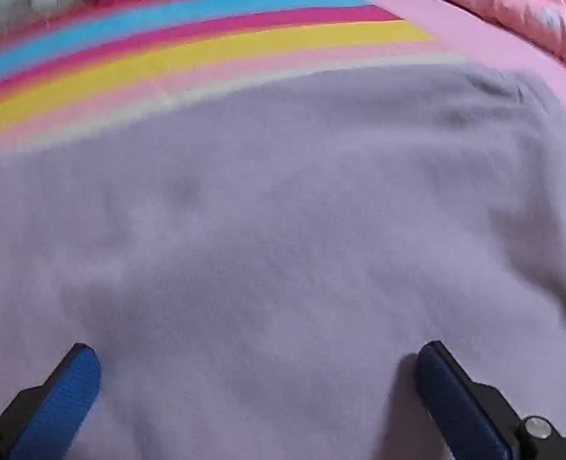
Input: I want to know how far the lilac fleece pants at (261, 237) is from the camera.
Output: 13.4 centimeters.
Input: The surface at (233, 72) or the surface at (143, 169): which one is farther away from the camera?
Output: The surface at (233, 72).
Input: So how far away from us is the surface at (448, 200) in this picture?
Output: 14.9 centimeters.
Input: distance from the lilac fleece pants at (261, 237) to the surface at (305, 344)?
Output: 4.1 centimeters.
